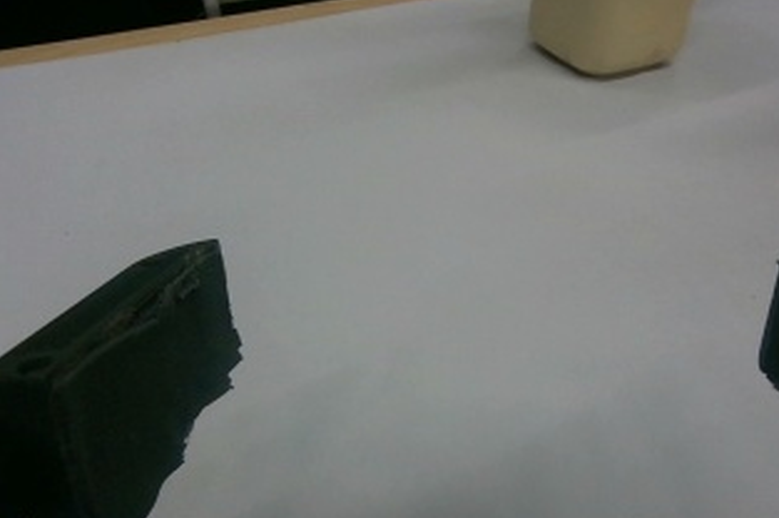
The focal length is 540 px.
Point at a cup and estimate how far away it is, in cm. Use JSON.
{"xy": [618, 3], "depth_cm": 30.3}
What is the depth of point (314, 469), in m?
0.15
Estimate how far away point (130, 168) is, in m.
0.26
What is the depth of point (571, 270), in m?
0.21
